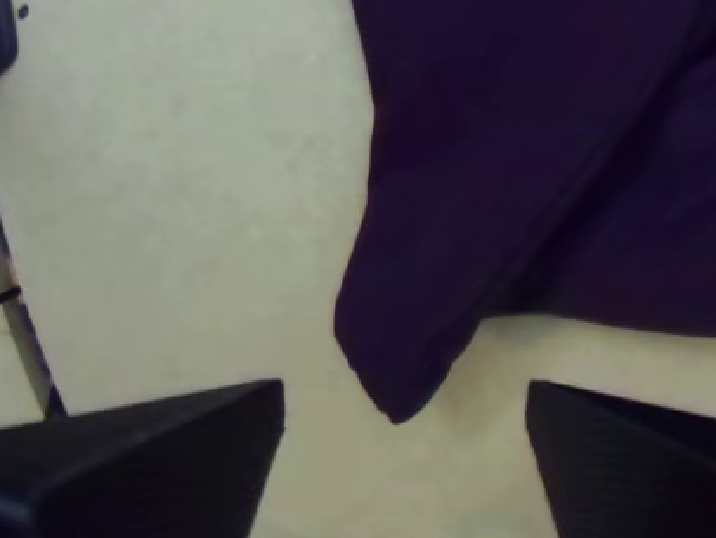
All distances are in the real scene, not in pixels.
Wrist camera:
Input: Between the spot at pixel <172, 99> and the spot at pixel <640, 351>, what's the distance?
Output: 0.189 meters
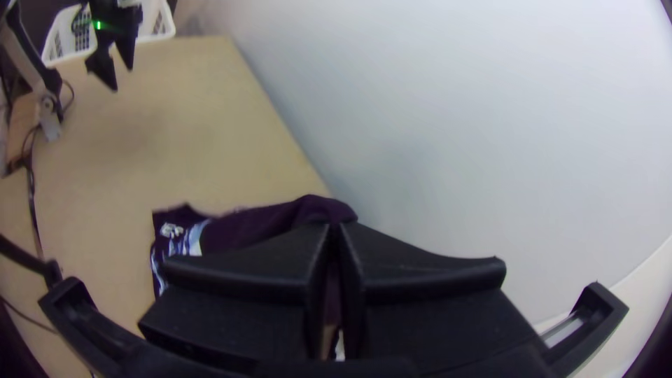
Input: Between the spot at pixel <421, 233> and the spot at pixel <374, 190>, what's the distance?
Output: 0.179 meters
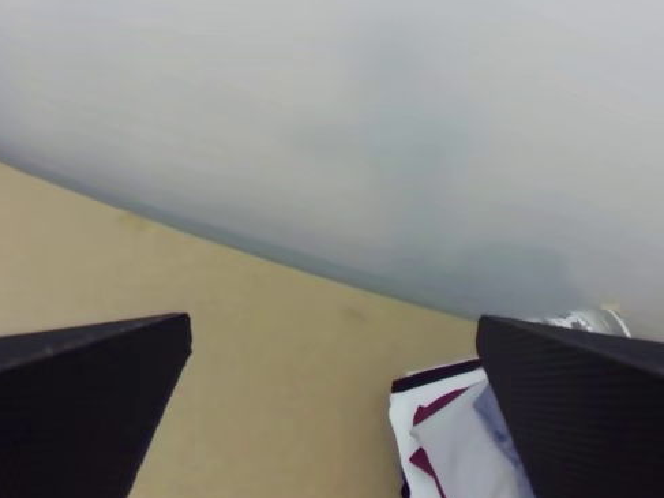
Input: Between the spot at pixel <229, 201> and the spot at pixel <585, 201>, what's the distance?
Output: 0.451 meters
